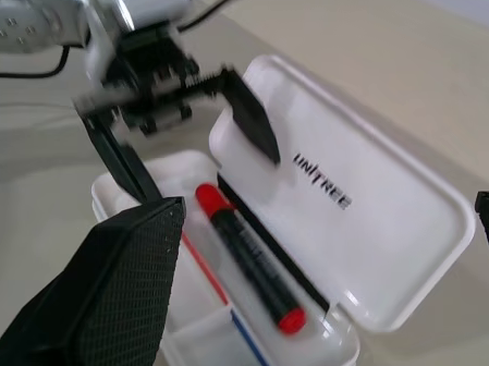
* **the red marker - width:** 1.6 cm.
